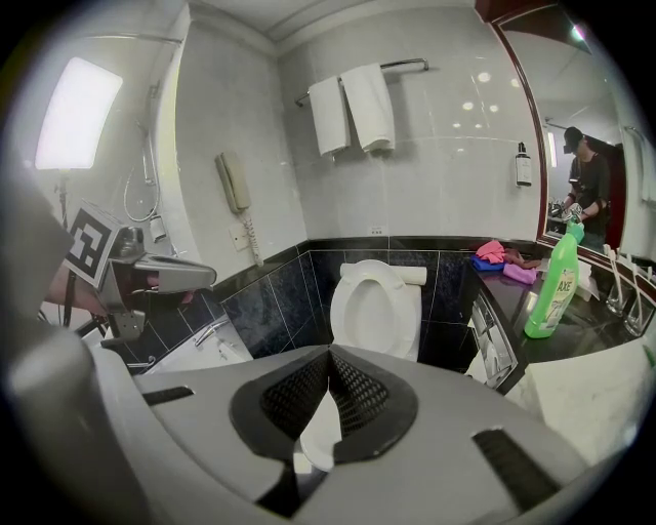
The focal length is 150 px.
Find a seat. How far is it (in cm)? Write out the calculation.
Location: (376, 305)
Edge pixels: (333, 296), (416, 315)
Size in pixels = sqrt((416 - 333)^2 + (315 - 296)^2) = 85 px
True size ≈ 33.0 cm
Distance from the camera = focal length * true size / size in pixels = 150 * 33.0 / 85 = 58.2 cm
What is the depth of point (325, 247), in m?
0.867
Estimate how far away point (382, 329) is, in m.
0.600
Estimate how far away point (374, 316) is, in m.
0.615
